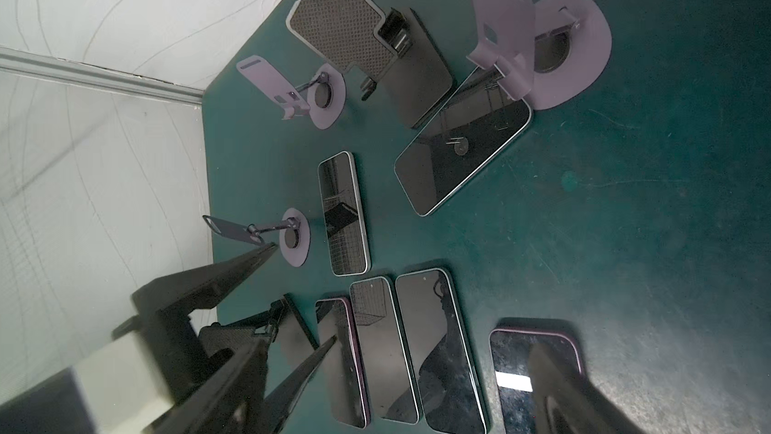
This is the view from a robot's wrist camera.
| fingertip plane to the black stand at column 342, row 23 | 9.3 in |
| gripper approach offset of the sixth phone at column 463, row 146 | 8.6 in |
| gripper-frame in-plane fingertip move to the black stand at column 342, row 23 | left 1.7 in / up 3.3 in |
